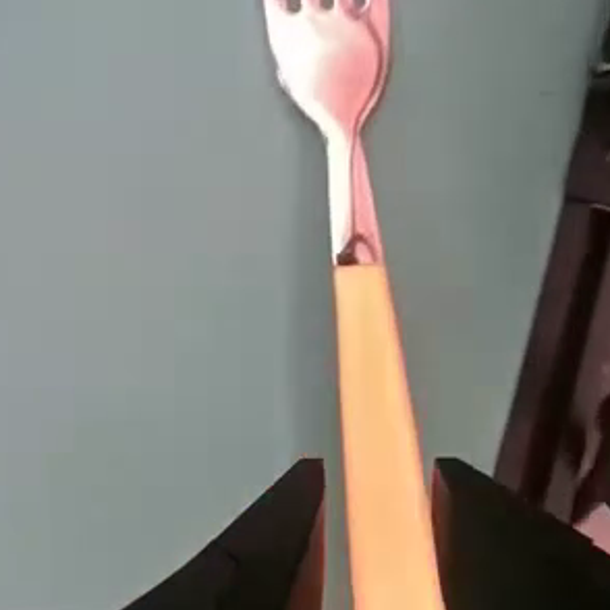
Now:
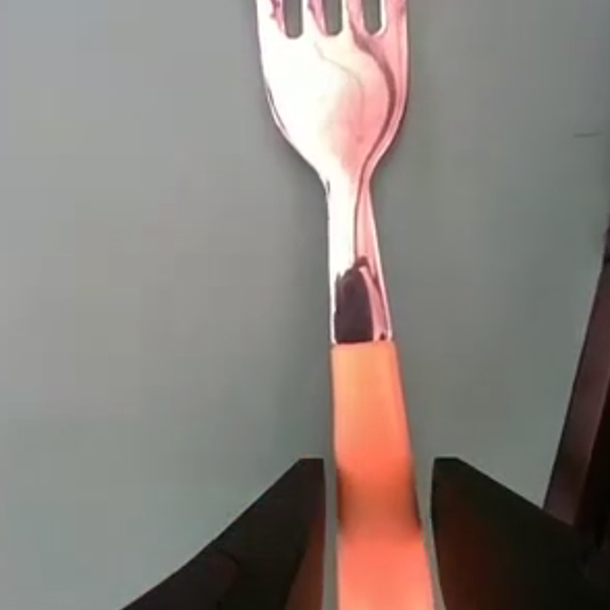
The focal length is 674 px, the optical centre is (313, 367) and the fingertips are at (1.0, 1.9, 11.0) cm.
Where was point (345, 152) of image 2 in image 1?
[340, 108]
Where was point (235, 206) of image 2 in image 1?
[249, 165]
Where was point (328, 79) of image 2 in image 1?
[324, 45]
